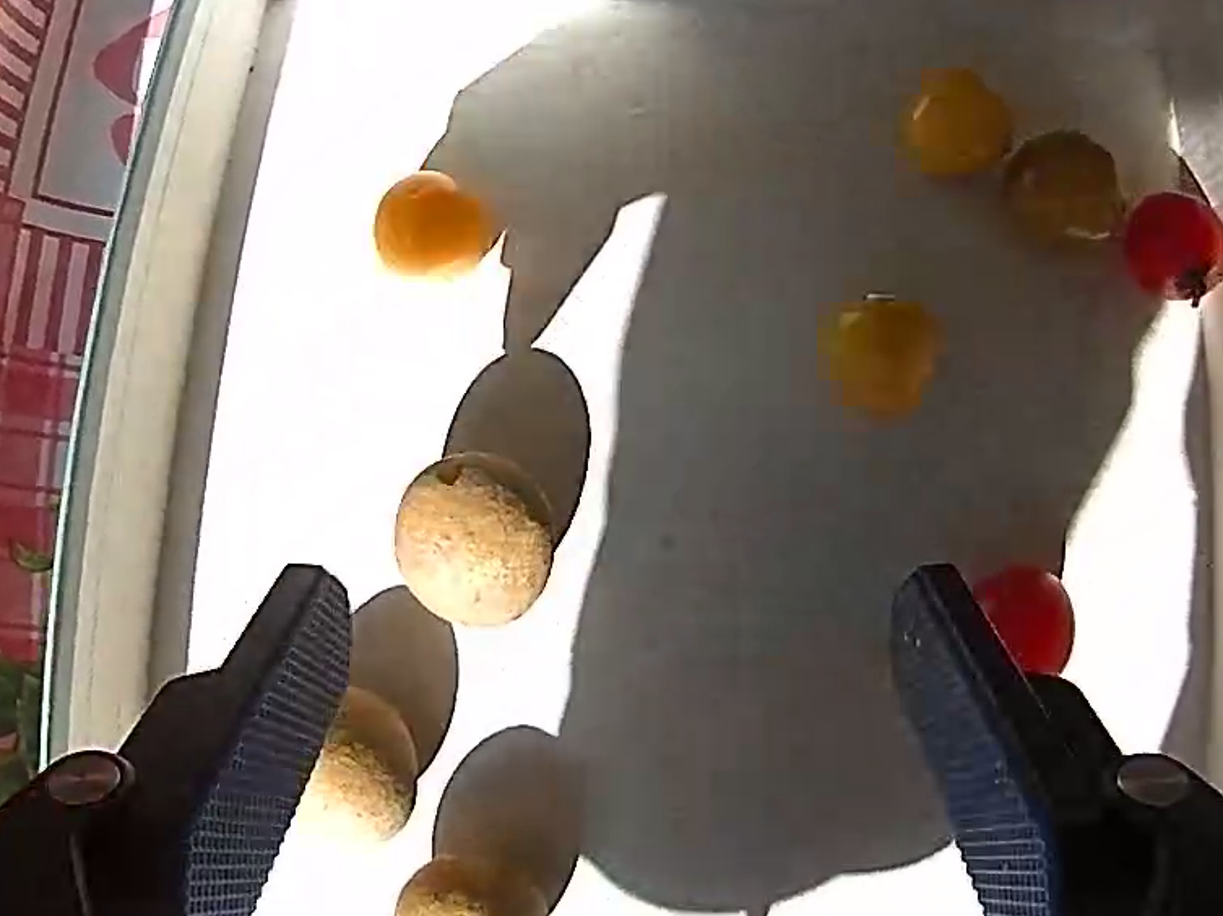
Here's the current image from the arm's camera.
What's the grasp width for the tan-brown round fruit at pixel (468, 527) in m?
roughly 0.025 m
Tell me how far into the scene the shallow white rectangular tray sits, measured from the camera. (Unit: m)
roughly 0.196 m
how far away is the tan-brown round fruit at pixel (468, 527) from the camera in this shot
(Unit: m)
roughly 0.151 m
